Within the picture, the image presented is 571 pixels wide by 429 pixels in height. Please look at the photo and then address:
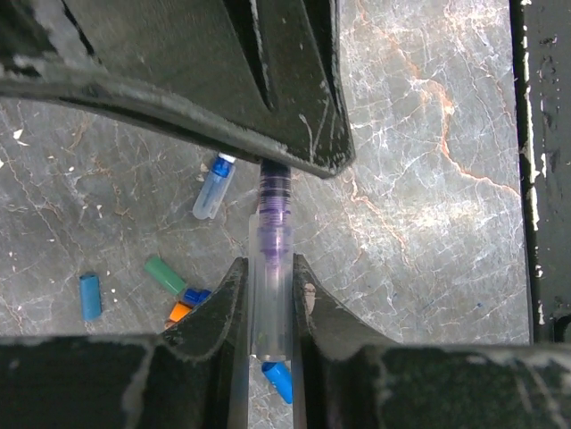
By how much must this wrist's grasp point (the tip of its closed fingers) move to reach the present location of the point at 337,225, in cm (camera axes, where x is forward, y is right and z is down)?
(11.6, 4.1, -1.1)

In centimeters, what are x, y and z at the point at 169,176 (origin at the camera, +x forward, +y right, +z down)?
(25.9, -7.9, -2.6)

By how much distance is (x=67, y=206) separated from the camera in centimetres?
26.2

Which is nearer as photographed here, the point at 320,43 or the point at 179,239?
the point at 320,43

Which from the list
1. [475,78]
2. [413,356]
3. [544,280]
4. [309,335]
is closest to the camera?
[413,356]

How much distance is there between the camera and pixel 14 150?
25.6 centimetres

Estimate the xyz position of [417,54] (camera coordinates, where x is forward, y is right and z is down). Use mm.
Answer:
(247, 84, -102)

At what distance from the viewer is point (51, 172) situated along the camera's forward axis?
0.259m

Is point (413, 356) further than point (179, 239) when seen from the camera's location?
No

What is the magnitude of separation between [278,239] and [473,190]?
0.643 feet

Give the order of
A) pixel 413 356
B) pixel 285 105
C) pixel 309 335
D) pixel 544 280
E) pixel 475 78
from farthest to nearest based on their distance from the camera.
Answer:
pixel 544 280, pixel 475 78, pixel 285 105, pixel 309 335, pixel 413 356

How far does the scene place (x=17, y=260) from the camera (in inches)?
10.58

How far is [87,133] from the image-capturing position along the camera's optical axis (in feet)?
0.836

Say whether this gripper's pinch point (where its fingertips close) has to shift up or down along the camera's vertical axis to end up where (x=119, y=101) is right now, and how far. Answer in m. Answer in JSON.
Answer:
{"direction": "up", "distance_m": 0.039}

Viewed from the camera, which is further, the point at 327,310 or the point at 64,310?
the point at 64,310

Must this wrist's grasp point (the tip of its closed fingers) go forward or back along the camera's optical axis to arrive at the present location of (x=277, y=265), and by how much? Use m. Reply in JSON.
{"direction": "back", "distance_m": 0.036}

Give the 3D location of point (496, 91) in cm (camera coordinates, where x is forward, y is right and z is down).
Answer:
(25.1, 13.6, -7.9)

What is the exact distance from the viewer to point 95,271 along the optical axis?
0.270 m

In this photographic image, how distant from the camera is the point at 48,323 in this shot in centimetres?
27.6

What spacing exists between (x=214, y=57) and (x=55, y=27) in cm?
3.3

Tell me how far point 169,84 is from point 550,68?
10.56 inches

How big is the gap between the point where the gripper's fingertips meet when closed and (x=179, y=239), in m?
0.135

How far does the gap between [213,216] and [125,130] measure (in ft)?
0.270

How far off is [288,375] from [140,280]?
0.410 ft

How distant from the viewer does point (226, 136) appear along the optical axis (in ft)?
0.291

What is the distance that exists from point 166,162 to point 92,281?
0.099m

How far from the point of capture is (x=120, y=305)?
274 mm
